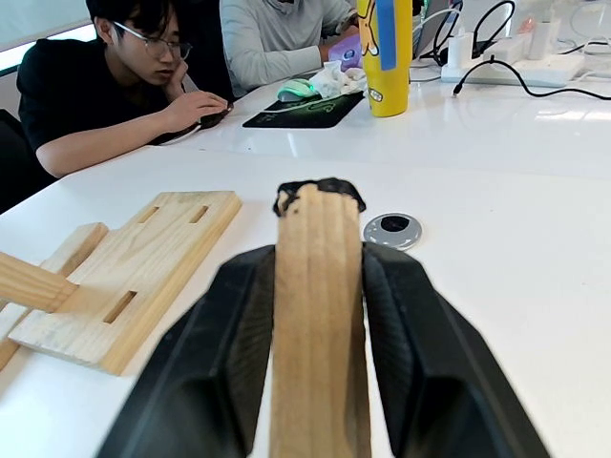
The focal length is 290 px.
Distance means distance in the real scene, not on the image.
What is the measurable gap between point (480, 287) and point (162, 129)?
71.3 cm

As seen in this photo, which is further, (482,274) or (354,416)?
(482,274)

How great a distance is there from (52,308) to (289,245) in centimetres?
32.8

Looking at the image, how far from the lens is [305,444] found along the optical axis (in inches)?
2.87

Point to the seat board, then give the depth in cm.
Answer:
(143, 267), 31.2 cm

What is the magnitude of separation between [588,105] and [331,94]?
1.507 ft

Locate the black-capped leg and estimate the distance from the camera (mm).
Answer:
[321,314], 82 mm

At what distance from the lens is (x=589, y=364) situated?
177 millimetres

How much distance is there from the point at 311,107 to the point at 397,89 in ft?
0.74

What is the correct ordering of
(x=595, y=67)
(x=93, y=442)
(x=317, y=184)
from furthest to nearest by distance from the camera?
(x=595, y=67) → (x=93, y=442) → (x=317, y=184)

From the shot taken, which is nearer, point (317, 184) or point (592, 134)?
point (317, 184)

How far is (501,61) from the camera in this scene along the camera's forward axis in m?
0.49

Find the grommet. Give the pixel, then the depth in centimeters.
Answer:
(393, 229), 30.0 centimeters

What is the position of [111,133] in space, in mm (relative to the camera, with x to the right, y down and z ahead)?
(-445, -242, 646)

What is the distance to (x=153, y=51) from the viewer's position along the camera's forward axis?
2.289ft

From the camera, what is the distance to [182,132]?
2.310 ft

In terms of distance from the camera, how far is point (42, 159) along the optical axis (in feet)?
2.06

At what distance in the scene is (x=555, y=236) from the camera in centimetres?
25.4

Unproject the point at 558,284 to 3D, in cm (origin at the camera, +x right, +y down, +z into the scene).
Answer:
(18.7, 3.3, 22.0)

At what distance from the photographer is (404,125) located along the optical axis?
0.49m
